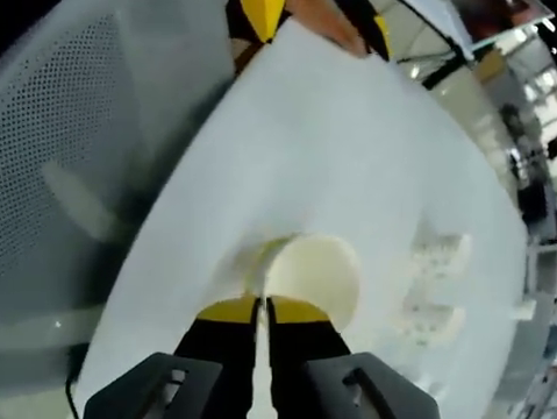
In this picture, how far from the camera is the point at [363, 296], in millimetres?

Roughly 282mm from the viewpoint.

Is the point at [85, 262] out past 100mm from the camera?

yes

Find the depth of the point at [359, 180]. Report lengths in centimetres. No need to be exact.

Its depth is about 31cm.

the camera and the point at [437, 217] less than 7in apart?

no

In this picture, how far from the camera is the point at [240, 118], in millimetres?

Around 268mm.

